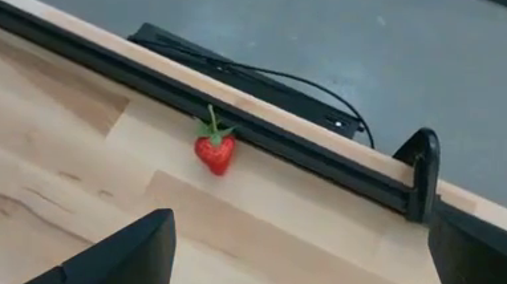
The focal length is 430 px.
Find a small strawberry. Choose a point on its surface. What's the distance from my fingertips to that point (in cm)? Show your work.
Where the fingertips would meet: pixel (317, 228), depth ≈ 10.9 cm
Small strawberry: pixel (215, 141), depth ≈ 34.4 cm
Forward = object depth − fingertip depth = 34.4 − 10.9 = 23.5 cm
Right of the fingertips ≈ -5.8 cm
Down from the fingertips ≈ -2.9 cm
Total distance = √(forward² + right² + down²) = √(23.5² + (-5.8)² + (-2.9)²) = 24.4 cm
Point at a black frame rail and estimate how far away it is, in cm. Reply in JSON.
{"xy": [406, 199], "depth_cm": 34.2}
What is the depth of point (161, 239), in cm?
9.3
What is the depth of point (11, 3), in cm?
39.8
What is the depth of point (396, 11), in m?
1.51
